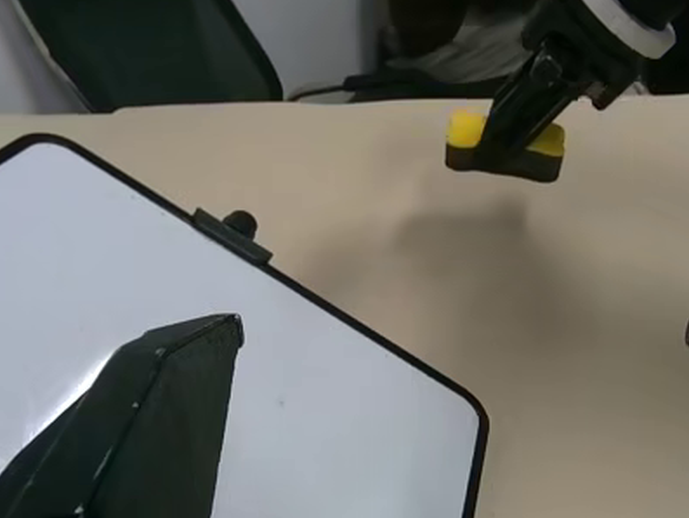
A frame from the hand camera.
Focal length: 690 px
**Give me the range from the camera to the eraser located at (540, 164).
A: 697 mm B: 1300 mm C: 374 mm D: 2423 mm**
C

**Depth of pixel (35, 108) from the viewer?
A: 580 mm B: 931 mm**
B

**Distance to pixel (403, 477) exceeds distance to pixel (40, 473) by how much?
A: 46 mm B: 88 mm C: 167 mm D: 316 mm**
C

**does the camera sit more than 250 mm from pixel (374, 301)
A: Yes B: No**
A

